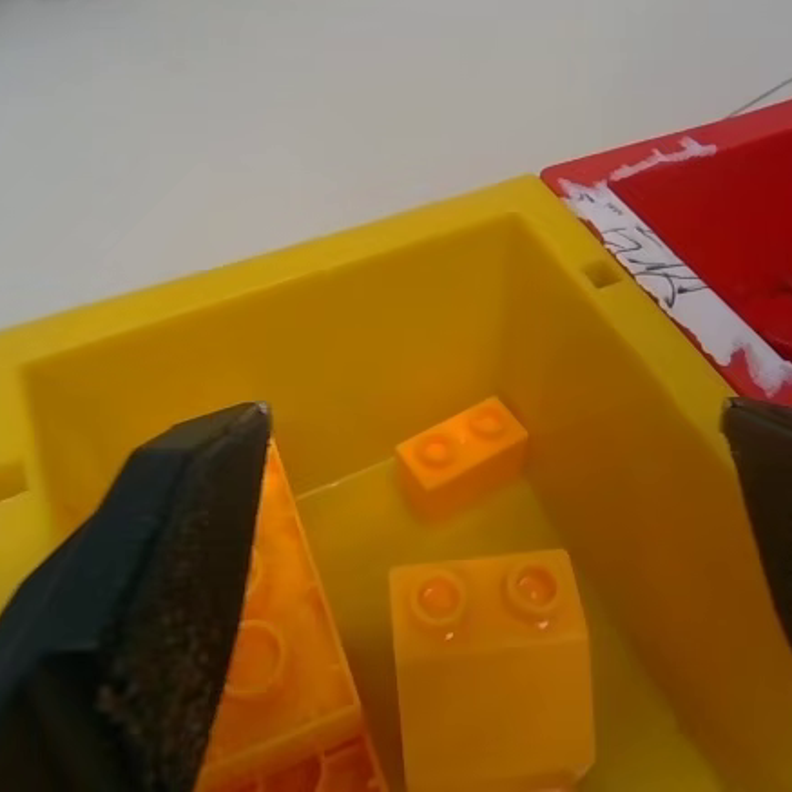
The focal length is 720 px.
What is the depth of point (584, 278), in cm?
13.9
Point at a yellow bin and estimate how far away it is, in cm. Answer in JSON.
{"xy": [314, 312], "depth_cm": 14.5}
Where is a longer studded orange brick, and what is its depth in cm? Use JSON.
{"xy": [272, 675], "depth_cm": 12.2}
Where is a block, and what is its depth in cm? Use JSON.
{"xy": [490, 664], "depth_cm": 12.6}
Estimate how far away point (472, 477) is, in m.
0.178
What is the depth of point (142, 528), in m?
0.064
